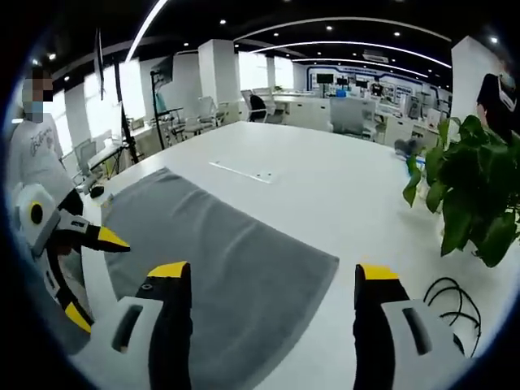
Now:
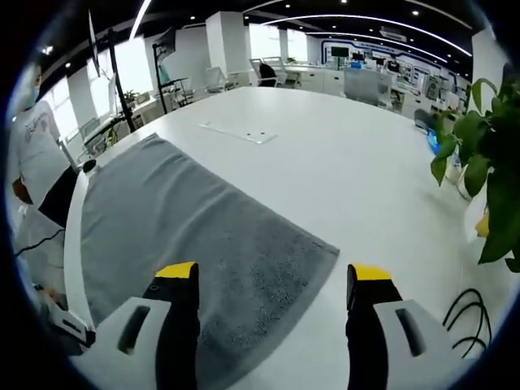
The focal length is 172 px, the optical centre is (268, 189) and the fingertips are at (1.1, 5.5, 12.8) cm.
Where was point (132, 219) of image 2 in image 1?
[168, 248]
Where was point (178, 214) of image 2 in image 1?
[212, 243]
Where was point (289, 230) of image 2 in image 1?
[300, 247]
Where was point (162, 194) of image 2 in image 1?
[196, 227]
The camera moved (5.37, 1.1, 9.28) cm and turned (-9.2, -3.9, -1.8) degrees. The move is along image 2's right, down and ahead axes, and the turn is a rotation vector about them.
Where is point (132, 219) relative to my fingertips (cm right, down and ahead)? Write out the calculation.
In image 1: (168, 248)
Lens distortion: too large to triangulate
Depth ~ 22.7 cm
Right of the camera ~ -24.0 cm
Down from the camera ~ 5.3 cm
Offset = (right, down, depth) - fingertips = (-24.0, 5.3, 22.7) - (1.1, 5.5, 12.8) = (-25.1, -0.2, 9.9) cm
Would closing now pinch that exact spot? no
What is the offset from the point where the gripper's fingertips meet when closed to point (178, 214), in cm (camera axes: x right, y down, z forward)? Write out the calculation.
In image 1: (212, 243)
Lens distortion: too large to triangulate
Depth ~ 23.4 cm
Right of the camera ~ -13.8 cm
Down from the camera ~ 3.8 cm
Offset = (right, down, depth) - fingertips = (-13.8, 3.8, 23.4) - (1.1, 5.5, 12.8) = (-14.9, -1.7, 10.6) cm
Would closing now pinch that exact spot? no
